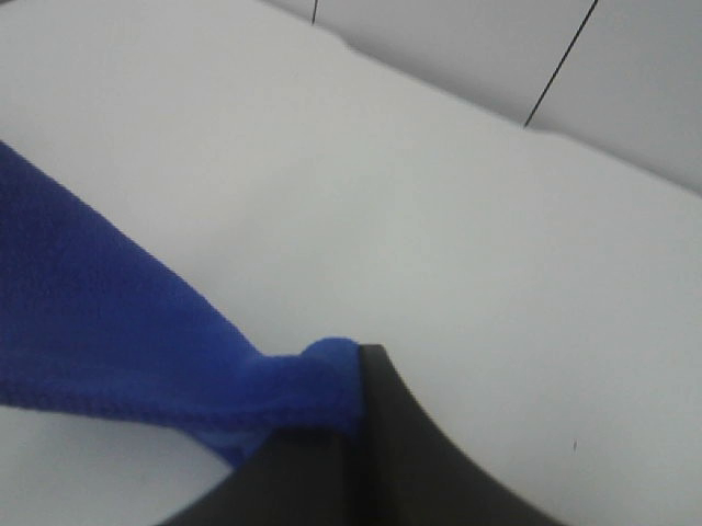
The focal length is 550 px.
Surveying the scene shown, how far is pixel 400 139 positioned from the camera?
23.66 inches

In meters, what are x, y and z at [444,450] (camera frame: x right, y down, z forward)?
(0.013, 0.029, 0.078)

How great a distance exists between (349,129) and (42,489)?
0.417m

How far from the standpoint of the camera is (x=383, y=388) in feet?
0.317

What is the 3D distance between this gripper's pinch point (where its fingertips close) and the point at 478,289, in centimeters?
39.5

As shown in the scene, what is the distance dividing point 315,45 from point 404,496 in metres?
0.671

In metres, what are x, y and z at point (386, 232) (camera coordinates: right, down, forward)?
(0.033, -0.011, 0.515)

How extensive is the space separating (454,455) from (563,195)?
57.1 centimetres

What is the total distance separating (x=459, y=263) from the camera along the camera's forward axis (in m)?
0.511

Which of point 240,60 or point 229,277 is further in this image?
point 240,60

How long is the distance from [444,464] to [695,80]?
0.631m

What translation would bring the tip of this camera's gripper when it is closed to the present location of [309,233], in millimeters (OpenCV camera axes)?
(-38, -41, 376)

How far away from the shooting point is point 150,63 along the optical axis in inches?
23.37

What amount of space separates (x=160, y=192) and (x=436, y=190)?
267 millimetres

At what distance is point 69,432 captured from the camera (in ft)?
1.252

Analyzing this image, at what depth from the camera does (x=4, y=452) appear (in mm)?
365

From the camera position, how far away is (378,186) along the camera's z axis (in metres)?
0.549

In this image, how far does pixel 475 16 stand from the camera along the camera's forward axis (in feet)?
2.073

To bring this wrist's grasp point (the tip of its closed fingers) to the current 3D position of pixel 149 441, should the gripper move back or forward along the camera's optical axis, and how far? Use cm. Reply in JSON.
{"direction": "forward", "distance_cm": 26.6}

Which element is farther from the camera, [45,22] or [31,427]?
[45,22]

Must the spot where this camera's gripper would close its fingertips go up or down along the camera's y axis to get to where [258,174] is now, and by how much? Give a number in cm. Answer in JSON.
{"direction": "up", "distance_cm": 9.8}

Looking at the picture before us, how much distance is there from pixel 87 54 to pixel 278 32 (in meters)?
0.219

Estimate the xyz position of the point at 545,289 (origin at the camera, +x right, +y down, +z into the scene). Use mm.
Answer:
(180, 42, 510)

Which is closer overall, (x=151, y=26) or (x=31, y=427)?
(x=31, y=427)

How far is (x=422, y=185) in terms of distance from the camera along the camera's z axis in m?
0.563
